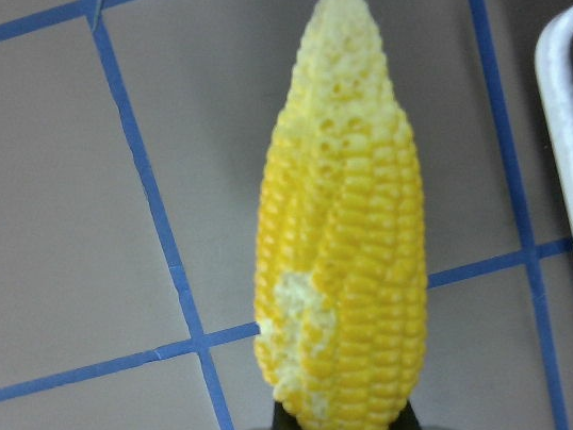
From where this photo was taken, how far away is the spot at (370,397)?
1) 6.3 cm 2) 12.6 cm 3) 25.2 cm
2
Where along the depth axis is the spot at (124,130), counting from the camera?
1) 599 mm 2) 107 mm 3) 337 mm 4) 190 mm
3
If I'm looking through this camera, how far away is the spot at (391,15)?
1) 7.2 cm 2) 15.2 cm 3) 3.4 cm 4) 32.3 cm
4
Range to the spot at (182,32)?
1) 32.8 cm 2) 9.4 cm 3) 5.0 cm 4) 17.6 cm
1
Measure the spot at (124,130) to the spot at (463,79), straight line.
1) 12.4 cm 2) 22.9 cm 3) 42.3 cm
2
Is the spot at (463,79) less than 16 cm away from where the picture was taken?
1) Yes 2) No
2
